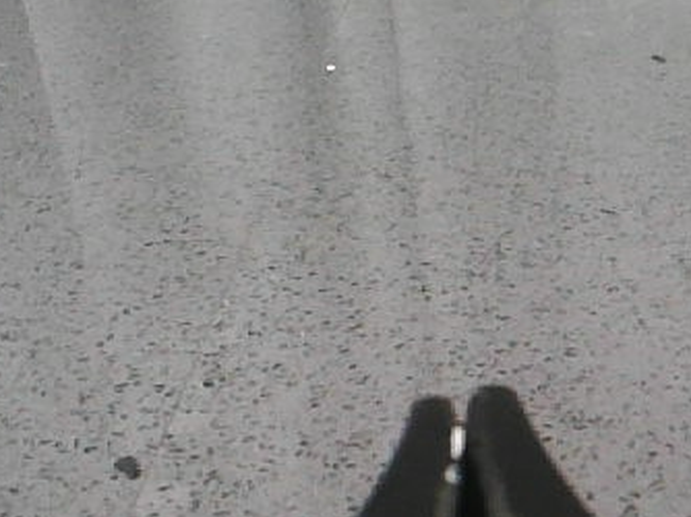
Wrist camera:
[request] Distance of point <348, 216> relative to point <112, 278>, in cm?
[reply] 8.0 cm
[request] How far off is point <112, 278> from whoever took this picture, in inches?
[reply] 12.8 in
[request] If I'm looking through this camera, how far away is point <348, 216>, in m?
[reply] 0.354 m
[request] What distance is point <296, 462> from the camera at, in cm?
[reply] 24.5 cm
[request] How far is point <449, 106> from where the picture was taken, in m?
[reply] 0.442 m
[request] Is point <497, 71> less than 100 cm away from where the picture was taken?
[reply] yes
